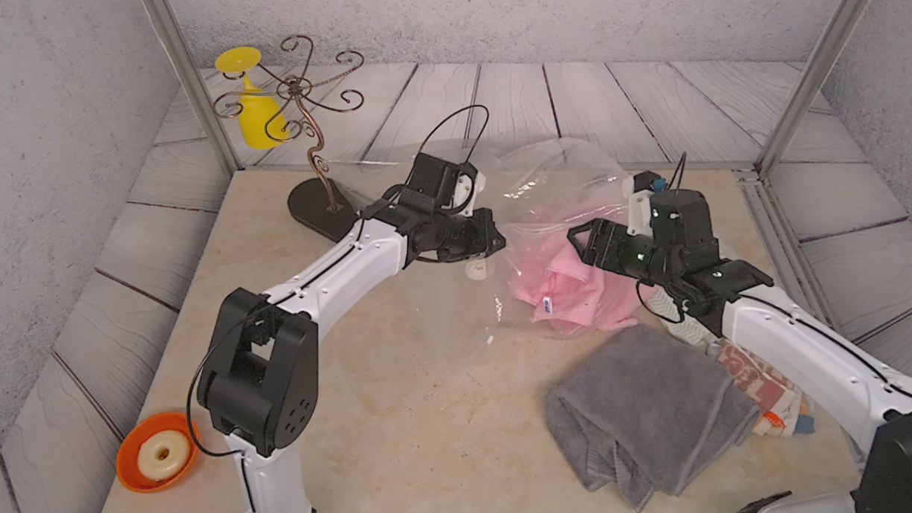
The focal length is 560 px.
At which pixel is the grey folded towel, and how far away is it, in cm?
(644, 415), 83.4 cm
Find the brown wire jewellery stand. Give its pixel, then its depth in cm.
(296, 87), 92.0 cm
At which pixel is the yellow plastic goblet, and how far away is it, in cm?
(260, 114), 98.1 cm
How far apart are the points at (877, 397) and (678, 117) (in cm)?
81.4
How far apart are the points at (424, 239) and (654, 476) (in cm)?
47.7
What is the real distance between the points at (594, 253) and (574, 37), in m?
0.469
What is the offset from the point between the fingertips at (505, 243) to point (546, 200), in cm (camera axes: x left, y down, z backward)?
-7.8, -7.0, -9.9
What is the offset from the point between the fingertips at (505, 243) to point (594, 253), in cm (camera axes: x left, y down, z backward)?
-11.4, 0.7, 11.9
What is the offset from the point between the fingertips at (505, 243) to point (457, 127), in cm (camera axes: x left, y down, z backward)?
7.3, -16.3, 15.0
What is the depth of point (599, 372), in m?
0.869
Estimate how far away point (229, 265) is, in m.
1.068
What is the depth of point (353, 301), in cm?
59.0
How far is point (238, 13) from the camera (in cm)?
99.6
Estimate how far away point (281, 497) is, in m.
0.592
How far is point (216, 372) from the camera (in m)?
0.507
